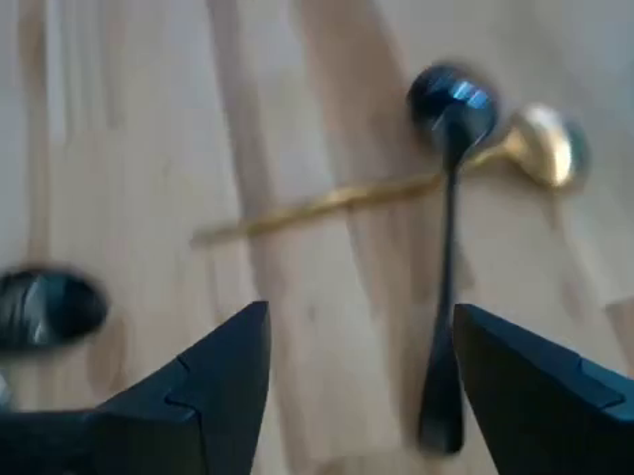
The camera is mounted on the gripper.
Which way should the gripper move sideways to line up with the gold spoon at (542, 143), left or right?
Answer: right
Along the camera's axes, how far is it from the gold spoon at (542, 143) to the dark spoon at (454, 109) in each of left/right, up/down and forward/back? (in meters) Use signs: + is right and down and forward.
Answer: [-0.036, -0.016, 0.005]
